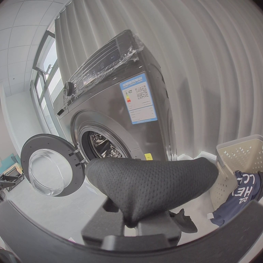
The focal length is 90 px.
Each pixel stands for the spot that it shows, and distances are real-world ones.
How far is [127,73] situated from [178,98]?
65.0 cm

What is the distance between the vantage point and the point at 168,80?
62.3cm

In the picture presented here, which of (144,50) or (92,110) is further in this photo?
(92,110)

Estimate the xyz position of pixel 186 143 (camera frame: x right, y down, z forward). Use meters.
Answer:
(0.534, 0.116, 0.787)

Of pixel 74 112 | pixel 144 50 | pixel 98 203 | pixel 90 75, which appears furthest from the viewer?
pixel 98 203

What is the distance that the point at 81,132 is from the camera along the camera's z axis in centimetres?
39.2

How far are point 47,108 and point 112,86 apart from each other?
3179mm

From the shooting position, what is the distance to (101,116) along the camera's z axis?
0.29 m

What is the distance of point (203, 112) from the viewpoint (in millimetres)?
651

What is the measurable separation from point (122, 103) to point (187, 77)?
604mm

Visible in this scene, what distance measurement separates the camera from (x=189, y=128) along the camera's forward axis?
697 mm

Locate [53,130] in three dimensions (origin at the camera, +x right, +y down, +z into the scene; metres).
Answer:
(-2.637, -0.048, 2.384)

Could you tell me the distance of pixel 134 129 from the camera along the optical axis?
9.71 inches

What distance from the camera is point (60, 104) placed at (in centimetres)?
36.8

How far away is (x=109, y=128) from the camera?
299 mm

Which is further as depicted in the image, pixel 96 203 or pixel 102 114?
pixel 96 203

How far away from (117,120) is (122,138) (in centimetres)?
6.6
